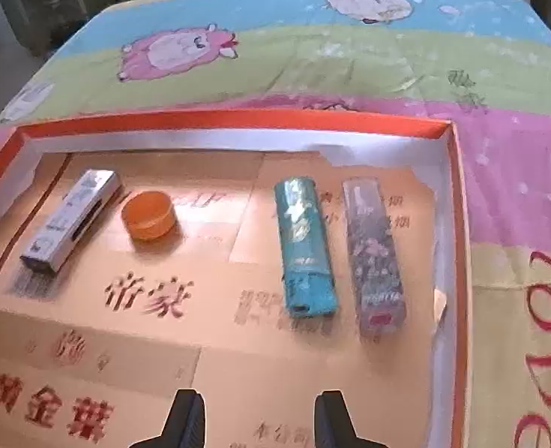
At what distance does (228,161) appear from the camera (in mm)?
285

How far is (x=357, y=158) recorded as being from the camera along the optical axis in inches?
10.57

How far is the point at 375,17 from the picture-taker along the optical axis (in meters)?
0.412

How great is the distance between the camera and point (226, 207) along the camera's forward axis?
26.0 cm

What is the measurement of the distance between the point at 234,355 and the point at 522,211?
177mm

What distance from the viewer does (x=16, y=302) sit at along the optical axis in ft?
0.764

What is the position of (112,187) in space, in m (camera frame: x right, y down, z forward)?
(-0.102, -0.025, 0.280)

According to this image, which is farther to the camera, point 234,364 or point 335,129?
point 335,129

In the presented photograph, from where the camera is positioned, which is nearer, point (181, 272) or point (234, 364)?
point (234, 364)

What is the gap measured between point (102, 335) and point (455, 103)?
0.902ft

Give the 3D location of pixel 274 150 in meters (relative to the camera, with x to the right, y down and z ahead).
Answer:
(0.000, -0.045, 0.282)

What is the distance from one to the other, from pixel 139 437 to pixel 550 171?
277 mm

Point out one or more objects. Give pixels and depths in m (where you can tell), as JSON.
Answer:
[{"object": "striped cartoon-sheep cloth", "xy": [347, 63], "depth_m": 0.354}, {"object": "teal lighter", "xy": [306, 247], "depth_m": 0.217}, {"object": "clear patterned lighter", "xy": [373, 258]}, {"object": "white printed box", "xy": [70, 220], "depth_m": 0.252}, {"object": "orange-rimmed shallow box", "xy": [456, 251], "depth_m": 0.199}, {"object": "orange cap", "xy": [150, 214], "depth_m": 0.248}]

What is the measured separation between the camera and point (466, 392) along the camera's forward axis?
14.5 centimetres

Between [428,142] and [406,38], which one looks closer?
[428,142]

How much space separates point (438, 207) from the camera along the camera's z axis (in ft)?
0.769

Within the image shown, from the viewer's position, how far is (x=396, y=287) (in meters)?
0.189
